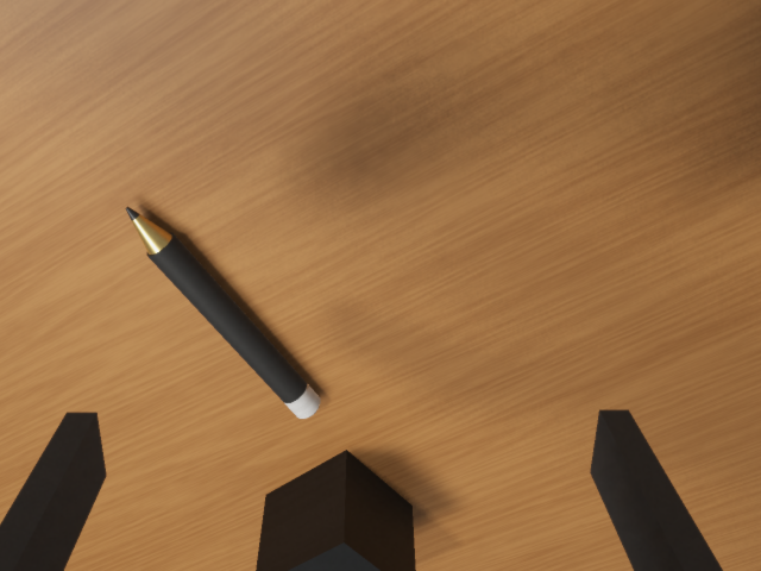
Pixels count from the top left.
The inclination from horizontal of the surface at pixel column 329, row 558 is 1 deg.
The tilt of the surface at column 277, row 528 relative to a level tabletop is 90 deg.
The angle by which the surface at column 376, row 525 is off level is 90 deg.
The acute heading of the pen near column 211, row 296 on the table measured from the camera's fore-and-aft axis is 30 deg.
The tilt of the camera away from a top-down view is 36 deg.
